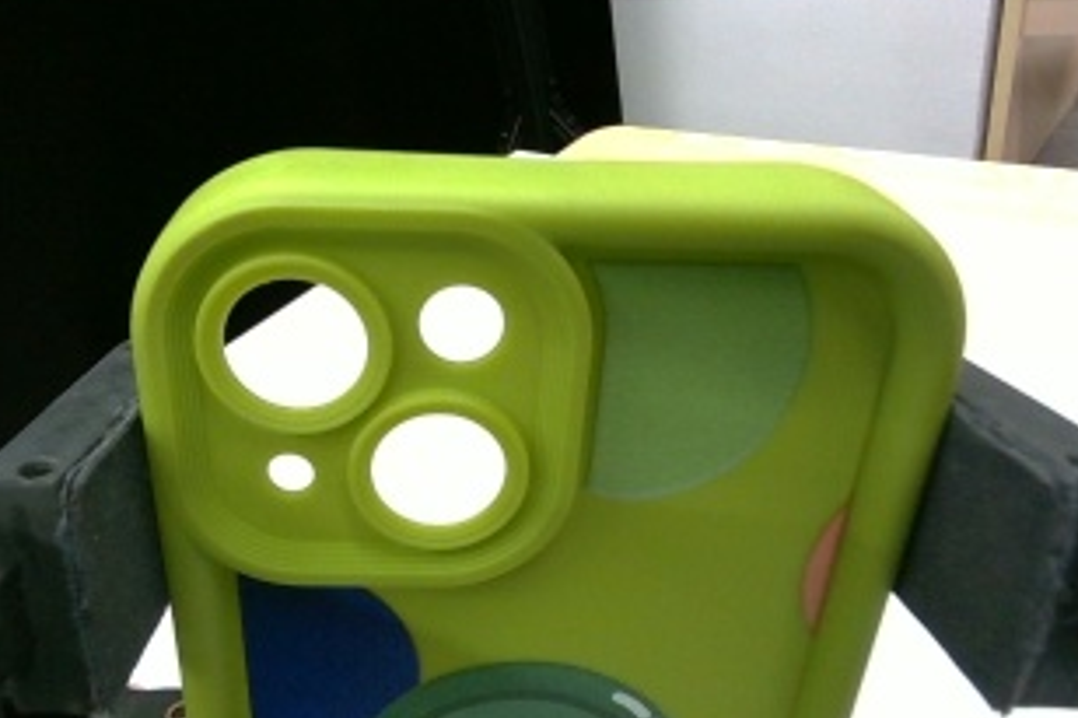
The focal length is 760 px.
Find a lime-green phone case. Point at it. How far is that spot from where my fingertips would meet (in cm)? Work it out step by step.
Where the fingertips would meet: at (508, 368), depth ≈ 11.2 cm
Lime-green phone case: at (701, 394), depth ≈ 7.6 cm
Forward = object depth − fingertip depth = 7.6 − 11.2 = -3.6 cm
Right of the fingertips ≈ 1.6 cm
Down from the fingertips ≈ 0.0 cm
Distance = √(forward² + right² + down²) = √((-3.6)² + 1.6² + 0.0²) = 3.9 cm
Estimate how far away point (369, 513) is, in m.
0.08
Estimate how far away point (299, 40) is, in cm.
121.9
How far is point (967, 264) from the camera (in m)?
0.34
